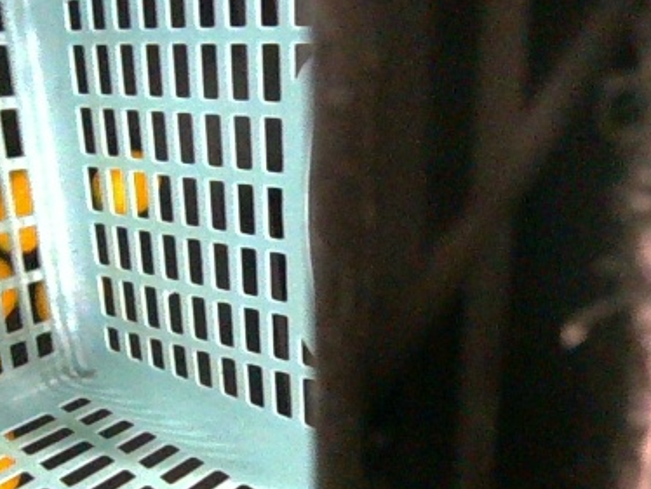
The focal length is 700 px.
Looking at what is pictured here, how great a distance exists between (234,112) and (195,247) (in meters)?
0.082

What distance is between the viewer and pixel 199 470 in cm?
30.5

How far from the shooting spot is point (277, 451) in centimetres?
31.0

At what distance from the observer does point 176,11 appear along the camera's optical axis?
29.5 centimetres

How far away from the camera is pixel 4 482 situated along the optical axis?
1.021 feet

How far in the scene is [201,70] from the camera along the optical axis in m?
0.292

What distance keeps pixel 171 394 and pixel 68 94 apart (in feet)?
0.488

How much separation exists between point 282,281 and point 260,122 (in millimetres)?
67

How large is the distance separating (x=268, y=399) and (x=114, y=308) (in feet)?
0.326

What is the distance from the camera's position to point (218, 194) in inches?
11.92

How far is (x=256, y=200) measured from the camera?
290 millimetres

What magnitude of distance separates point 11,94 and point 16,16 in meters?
0.035

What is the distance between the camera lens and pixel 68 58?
1.056 ft

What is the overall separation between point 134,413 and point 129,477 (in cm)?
4.2

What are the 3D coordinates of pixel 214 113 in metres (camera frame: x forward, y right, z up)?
(0.292, -0.045, 0.054)

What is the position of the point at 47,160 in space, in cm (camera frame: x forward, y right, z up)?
(33.3, -13.1, 3.9)

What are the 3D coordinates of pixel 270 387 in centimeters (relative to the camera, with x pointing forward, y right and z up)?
(31.1, -2.5, -6.4)

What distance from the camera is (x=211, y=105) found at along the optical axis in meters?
0.291
